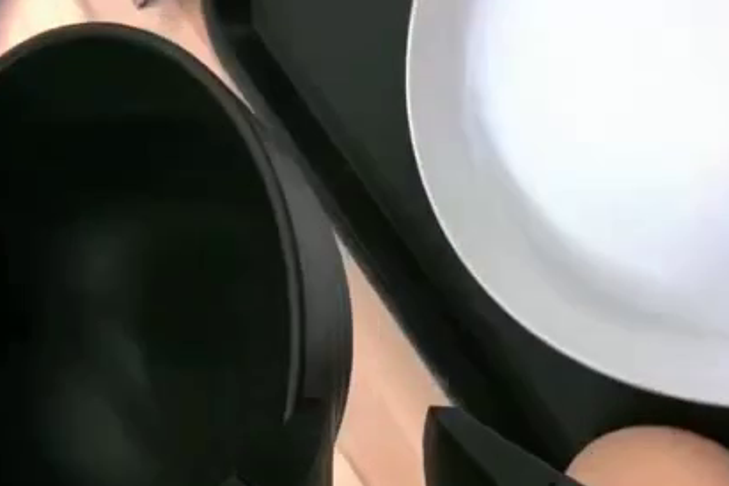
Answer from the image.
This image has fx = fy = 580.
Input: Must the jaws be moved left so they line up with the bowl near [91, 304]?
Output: yes
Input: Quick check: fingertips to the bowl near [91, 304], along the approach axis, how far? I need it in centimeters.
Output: about 8.5cm
